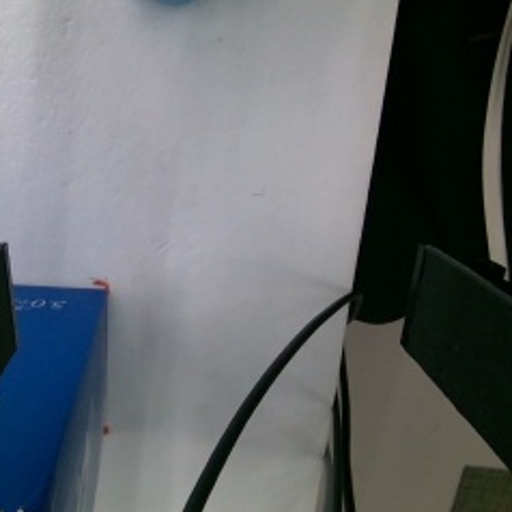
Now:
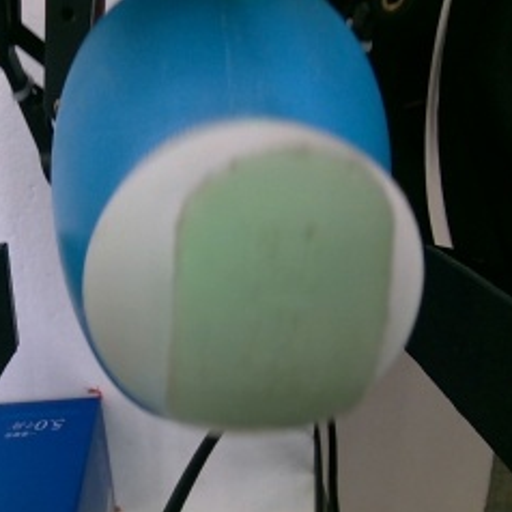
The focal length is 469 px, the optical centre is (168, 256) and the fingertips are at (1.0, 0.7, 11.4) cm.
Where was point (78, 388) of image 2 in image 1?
[83, 277]
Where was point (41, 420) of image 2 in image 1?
[39, 299]
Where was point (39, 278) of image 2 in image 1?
[60, 132]
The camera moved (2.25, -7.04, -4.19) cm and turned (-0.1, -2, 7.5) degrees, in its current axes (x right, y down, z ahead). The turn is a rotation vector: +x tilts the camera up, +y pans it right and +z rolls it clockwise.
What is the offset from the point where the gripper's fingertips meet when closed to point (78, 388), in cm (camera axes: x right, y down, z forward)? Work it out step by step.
Match in image 1: (83, 277)
Lens distortion: small
Corrected for the turn = (83, 277) rotated by (0.1, 2, -7.5) degrees = (103, 286)
Shift in y = 286 - 388 = -102 px
Pixels from centre = 286 - 256 = 30 px
Depth = (focal length × move down - pixels from centre × move ahead) / shift = (469 × (-7.04) - 30 × (-4.19)) / (-102) = (-3301.76 - (-125.7)) / (-102) = -3176.06 / (-102) = 31.1 cm
Right of the camera = (x - centre x) × depth / focal length = (78 - 168) × 31.1 / 469 = -6.0 cm
Down from the camera = (y - centre y) × depth / focal length = (388 - 256) × 31.1 / 469 = 8.8 cm
From the fingertips = (right, down, depth) - fingertips = (-6.0, 8.8, 31.1) - (1.0, 0.7, 11.4) = (-7.0, 8.1, 19.7) cm
If I closed now, would that point be between the fingertips? no
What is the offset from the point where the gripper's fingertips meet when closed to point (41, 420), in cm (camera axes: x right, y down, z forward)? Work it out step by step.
Match in image 1: (39, 299)
Lens distortion: small
Corrected for the turn = (39, 299) rotated by (0.1, 2, -7.5) degrees = (63, 313)
Shift in y = 313 - 420 = -107 px
Pixels from centre = 313 - 256 = 57 px
Depth = (focal length × move down - pixels from centre × move ahead) / shift = (469 × (-7.04) - 57 × (-4.19)) / (-107) = (-3301.76 - (-238.83)) / (-107) = -3062.93 / (-107) = 28.6 cm
Right of the camera = (x - centre x) × depth / focal length = (41 - 168) × 28.6 / 469 = -7.7 cm
Down from the camera = (y - centre y) × depth / focal length = (420 - 256) × 28.6 / 469 = 10.0 cm
From the fingertips = (right, down, depth) - fingertips = (-7.7, 10.0, 28.6) - (1.0, 0.7, 11.4) = (-8.7, 9.3, 17.2) cm
If I closed now, would that point be between the fingertips? no
